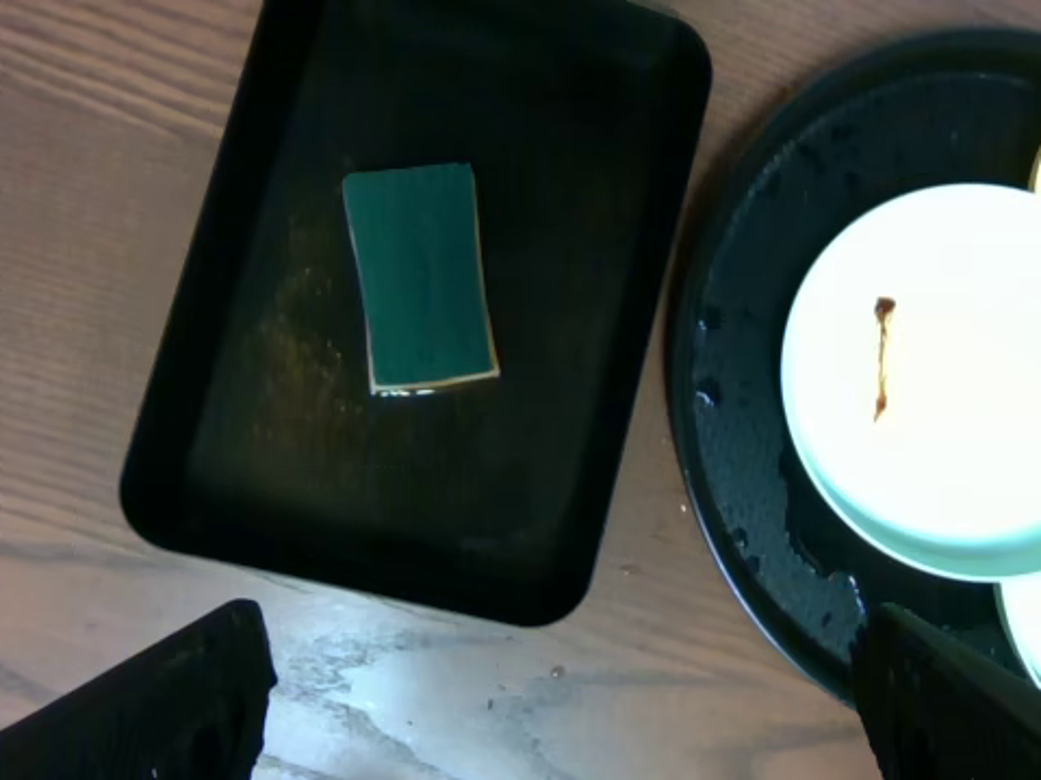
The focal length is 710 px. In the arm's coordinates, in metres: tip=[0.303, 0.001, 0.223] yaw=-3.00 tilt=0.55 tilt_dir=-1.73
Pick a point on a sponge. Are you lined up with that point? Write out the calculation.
Sponge: pixel (410, 206)
Going straight down, the gripper lands at: (472, 498)
Error right in the picture ≈ -0.030 m
Error up in the picture ≈ 0.122 m
Picture right, in the arm's axes = (cos(yaw), sin(yaw)) = (cos(-3.00), sin(-3.00)) = (-0.990, -0.141)
Picture up, in the arm's axes = (-sin(yaw), cos(yaw)) = (0.141, -0.990)
Move = error right × picture right + error up × picture up = -0.030 × (-0.990, -0.141) + 0.122 × (0.141, -0.990) = (0.047, -0.117) m
Target = tip + move = (0.303, 0.001) + (0.047, -0.117) = (0.350, -0.116) m
Distance to move = √(0.047² + (-0.117)²) = 0.126 m
Lined up (within 0.02 m)? 0.126 ≥ 0.02, so no
